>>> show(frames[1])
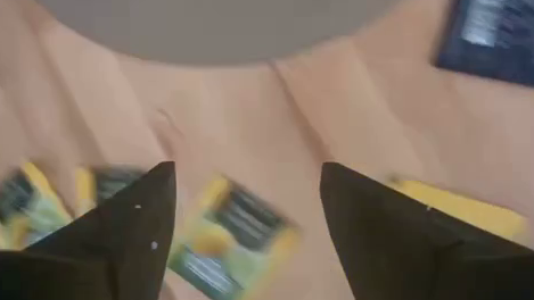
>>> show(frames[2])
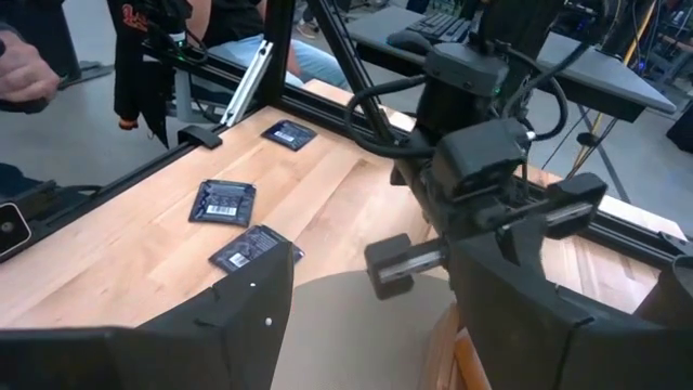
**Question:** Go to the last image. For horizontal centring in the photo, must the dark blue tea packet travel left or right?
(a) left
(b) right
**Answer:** b

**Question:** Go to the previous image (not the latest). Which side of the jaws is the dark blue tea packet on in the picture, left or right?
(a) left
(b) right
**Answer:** b

